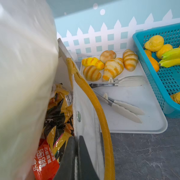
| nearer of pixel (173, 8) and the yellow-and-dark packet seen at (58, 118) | yellow-and-dark packet seen at (58, 118) |
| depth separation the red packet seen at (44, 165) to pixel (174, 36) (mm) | 240 |
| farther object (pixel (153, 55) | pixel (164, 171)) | pixel (153, 55) |
